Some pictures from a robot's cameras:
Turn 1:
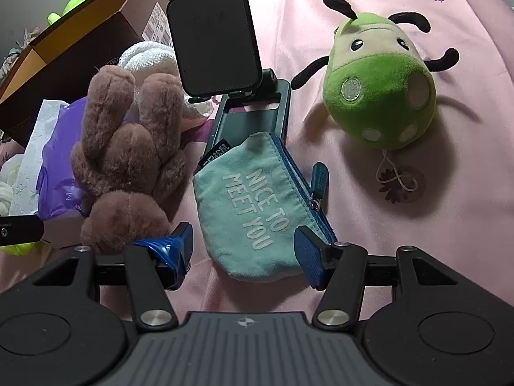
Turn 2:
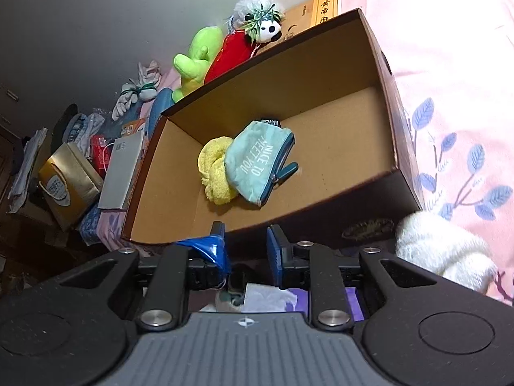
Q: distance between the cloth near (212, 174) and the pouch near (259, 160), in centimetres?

Approximately 6.4 cm.

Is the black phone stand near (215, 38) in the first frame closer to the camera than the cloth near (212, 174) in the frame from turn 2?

Yep.

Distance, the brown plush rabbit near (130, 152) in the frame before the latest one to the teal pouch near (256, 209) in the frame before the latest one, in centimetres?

Approximately 10.2 cm.

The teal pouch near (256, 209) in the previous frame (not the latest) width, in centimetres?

Approximately 8.3 cm.

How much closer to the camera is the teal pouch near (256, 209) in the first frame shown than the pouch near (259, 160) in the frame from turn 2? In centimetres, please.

19.1 cm.

